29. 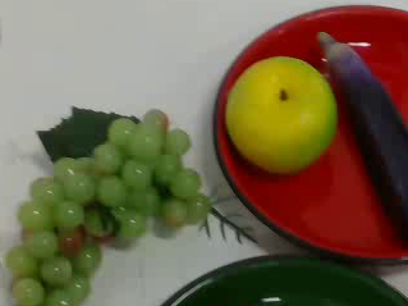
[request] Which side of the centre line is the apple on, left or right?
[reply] Right
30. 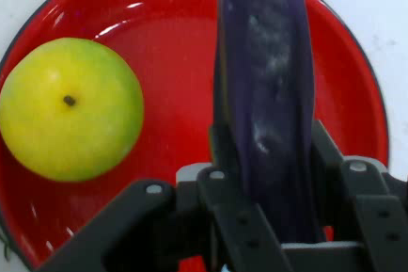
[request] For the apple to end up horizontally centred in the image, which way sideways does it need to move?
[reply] Right
